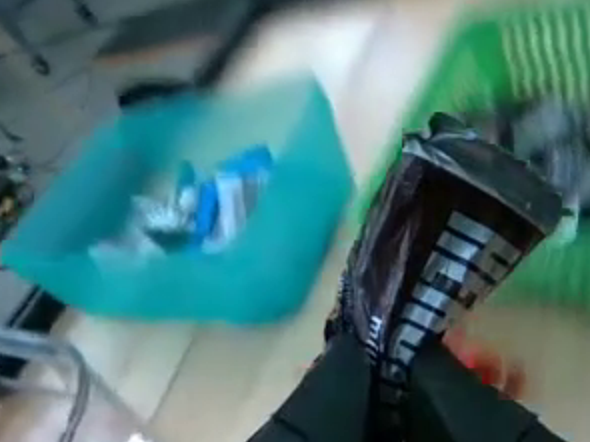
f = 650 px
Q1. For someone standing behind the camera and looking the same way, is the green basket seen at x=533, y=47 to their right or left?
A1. right

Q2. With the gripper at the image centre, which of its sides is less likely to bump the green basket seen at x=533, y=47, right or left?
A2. left

